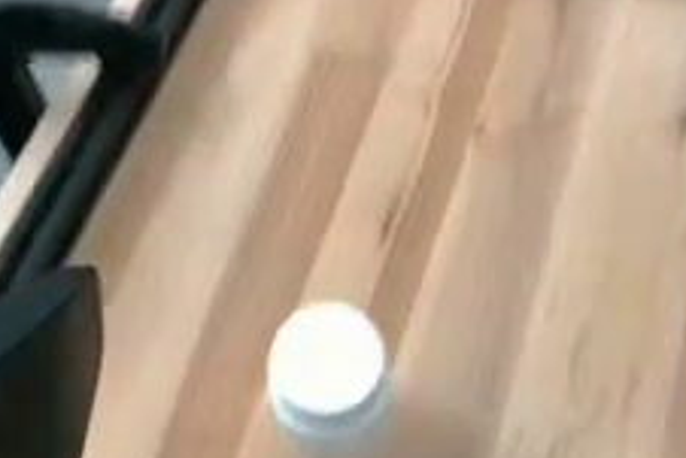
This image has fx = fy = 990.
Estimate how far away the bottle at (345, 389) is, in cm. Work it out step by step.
Physical size ≈ 3.8 cm
Edges: (268, 389), (390, 389)
Apparent size = 390 − 268 = 122 px
Distance from the camera = focal length × physical size / apparent size = 990 × 3.8 / 122 = 30.8 cm
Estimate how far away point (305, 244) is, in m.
0.409
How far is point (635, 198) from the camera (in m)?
0.412
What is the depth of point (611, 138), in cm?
42.8
